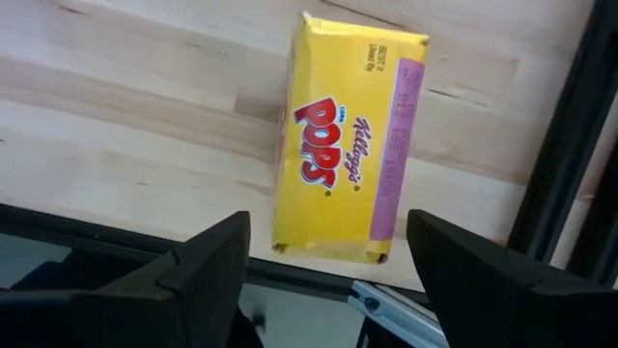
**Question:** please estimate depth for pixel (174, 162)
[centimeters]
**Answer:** 21.5cm

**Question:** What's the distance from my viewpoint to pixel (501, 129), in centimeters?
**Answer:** 22.5cm

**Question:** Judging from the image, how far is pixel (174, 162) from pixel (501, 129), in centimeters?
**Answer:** 23.3cm

